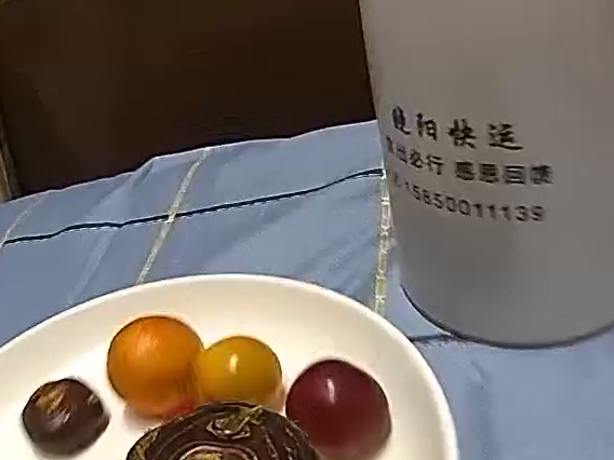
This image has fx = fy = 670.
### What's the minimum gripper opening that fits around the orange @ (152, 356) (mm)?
39 mm.

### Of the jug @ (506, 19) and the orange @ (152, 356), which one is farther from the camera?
The orange.

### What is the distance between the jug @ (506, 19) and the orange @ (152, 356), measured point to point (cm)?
20.1 cm.

